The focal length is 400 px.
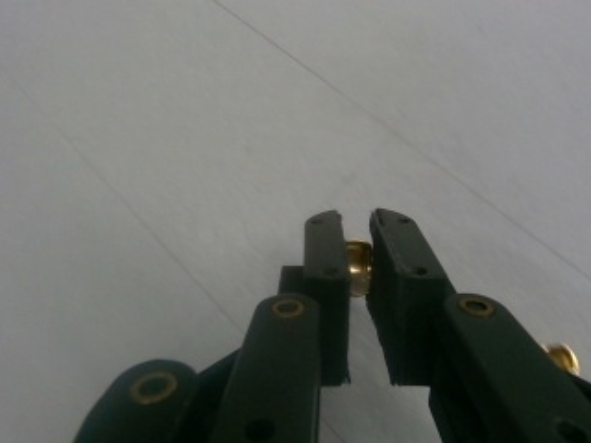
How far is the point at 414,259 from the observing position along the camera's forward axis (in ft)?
0.26

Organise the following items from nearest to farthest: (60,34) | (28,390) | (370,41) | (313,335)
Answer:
(313,335), (28,390), (370,41), (60,34)

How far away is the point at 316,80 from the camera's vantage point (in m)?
0.17

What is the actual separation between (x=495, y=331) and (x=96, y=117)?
0.18 m

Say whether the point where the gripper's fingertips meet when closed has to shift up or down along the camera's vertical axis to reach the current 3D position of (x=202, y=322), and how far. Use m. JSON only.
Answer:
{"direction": "down", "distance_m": 0.029}

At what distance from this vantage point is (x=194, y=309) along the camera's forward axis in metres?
0.15

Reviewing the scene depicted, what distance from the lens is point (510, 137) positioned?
0.15m

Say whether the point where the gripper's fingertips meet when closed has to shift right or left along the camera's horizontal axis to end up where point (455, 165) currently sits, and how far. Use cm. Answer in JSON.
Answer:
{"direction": "right", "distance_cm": 4.4}

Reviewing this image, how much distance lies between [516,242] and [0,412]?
0.19 m

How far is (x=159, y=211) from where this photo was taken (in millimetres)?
160

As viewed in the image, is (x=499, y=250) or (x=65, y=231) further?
(x=65, y=231)

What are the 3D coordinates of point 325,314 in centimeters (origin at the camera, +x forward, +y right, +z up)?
(7.8, 0.6, -1.8)

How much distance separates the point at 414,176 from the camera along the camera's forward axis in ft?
0.49

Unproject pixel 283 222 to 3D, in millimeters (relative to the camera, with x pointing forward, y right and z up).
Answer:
(150, -4, 0)

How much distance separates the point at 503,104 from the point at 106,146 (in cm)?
16.3

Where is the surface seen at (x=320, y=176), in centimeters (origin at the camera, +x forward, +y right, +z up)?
(15.4, 1.0, 1.7)

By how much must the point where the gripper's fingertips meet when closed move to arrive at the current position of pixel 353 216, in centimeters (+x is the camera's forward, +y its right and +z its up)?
(3.5, 0.6, 0.8)

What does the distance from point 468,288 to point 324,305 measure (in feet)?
0.25

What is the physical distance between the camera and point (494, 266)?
13.4 centimetres

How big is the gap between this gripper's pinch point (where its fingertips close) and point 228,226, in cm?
5.9

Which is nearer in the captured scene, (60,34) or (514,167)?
(514,167)

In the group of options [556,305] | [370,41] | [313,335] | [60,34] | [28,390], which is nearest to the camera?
[313,335]

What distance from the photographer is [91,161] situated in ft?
0.57

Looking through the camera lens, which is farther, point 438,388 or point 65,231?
point 65,231

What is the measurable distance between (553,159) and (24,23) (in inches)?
9.77

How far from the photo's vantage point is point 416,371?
7.6cm

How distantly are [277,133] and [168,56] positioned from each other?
67mm
